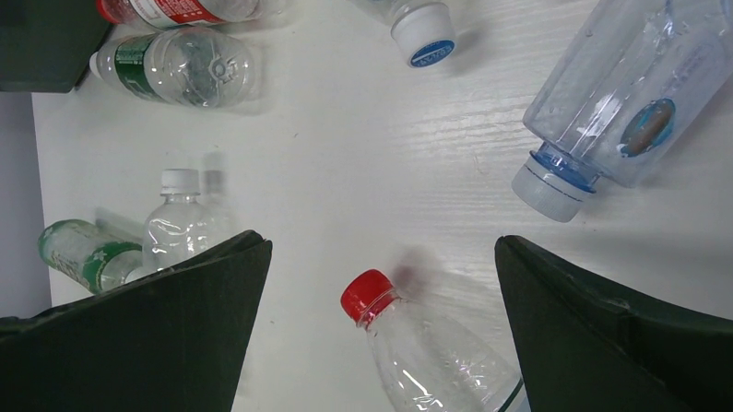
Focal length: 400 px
The lateral offset of the red cap located at column 365, row 301 from the gripper fingertips is 1.1 cm left.
Ignoring sideways offset, the red cap located at column 365, row 301 is ahead of the fingertips along the gripper's pointing direction by 1.7 cm.
